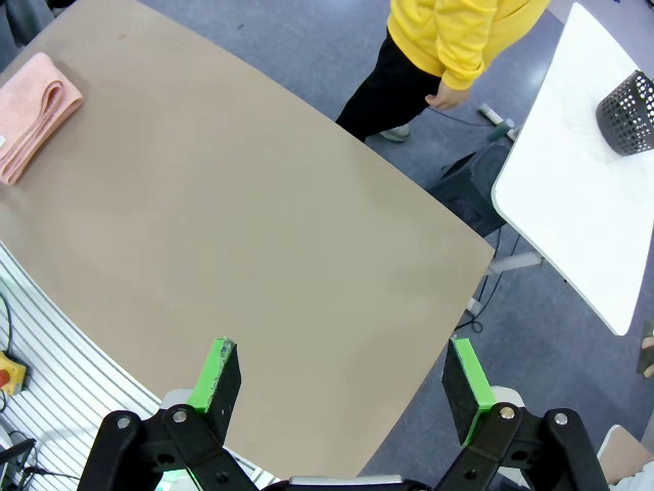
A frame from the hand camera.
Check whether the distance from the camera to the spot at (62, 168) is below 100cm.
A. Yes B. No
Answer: A. Yes
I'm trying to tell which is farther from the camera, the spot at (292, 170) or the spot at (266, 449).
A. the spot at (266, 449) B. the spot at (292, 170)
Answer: B. the spot at (292, 170)
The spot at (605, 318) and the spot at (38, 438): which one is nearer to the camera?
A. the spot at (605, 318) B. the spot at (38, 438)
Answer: B. the spot at (38, 438)
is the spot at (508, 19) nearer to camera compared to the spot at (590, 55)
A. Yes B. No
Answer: A. Yes
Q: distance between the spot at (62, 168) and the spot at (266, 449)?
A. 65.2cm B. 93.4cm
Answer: A. 65.2cm
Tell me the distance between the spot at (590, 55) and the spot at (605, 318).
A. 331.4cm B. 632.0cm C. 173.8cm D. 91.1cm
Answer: D. 91.1cm
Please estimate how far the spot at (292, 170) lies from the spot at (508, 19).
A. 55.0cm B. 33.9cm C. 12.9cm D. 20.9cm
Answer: A. 55.0cm
